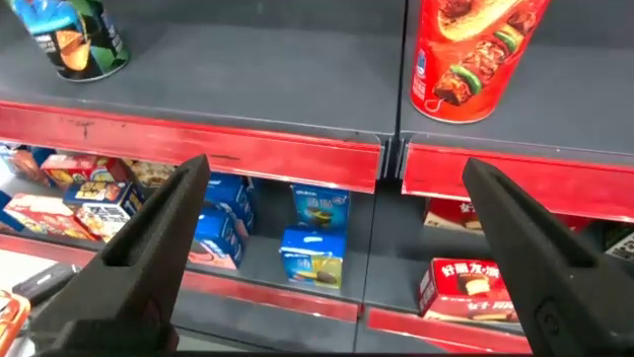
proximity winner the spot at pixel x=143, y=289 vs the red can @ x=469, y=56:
the spot at pixel x=143, y=289
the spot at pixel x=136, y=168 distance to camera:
0.564 m
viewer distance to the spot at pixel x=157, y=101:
0.283 m
